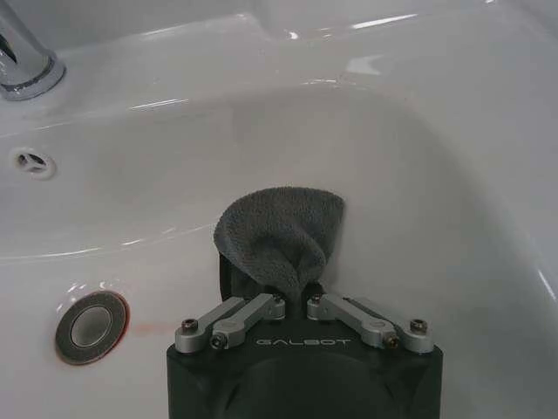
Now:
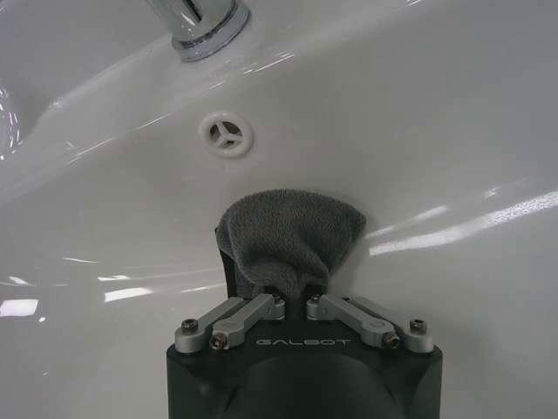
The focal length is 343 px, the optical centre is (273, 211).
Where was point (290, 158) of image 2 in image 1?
[84, 186]
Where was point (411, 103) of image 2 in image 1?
[164, 163]
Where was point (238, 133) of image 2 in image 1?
[43, 163]
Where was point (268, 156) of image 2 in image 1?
[67, 182]
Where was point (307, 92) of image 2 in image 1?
[92, 145]
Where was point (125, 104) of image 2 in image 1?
out of view
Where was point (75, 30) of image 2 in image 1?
out of view
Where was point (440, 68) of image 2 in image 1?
[179, 145]
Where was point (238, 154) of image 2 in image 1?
[43, 177]
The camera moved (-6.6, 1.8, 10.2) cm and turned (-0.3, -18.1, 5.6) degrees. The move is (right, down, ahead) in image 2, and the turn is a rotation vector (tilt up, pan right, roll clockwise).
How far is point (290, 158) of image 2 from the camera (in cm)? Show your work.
Same point in image 1: (84, 186)
Lens distortion: small
With the camera's turn undone = (84, 186) rotated by (0.3, 18.1, -5.6) degrees = (206, 199)
Parallax in x = 206 - 290 = -84 px
Pixels from centre = 206 - 273 = -67 px
Depth = (focal length · move right - pixels from centre · move ahead) / parallax = (343 · (-6.6) - (-67) · 10.2) / (-84) = (-2263.8 - (-683.4)) / (-84) = -1580.4 / (-84) = 18.8 cm
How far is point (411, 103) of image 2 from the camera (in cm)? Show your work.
Same point in image 1: (164, 163)
Lens distortion: small
With the camera's turn undone = (164, 163) rotated by (0.3, 18.1, -5.6) degrees = (272, 169)
Parallax in x = 272 - 411 = -139 px
Pixels from centre = 272 - 273 = -1 px
Depth = (focal length · move right - pixels from centre · move ahead) / parallax = (343 · (-6.6) - (-1) · 10.2) / (-139) = (-2263.8 - (-10.2)) / (-139) = -2253.6 / (-139) = 16.2 cm
